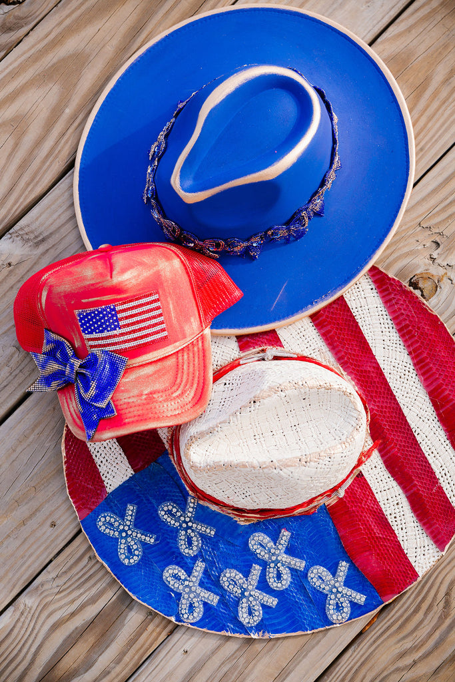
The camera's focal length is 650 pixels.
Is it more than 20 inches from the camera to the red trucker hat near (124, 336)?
yes
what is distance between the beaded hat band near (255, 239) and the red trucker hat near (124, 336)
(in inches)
6.9 inches
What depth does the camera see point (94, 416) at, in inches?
27.2 inches
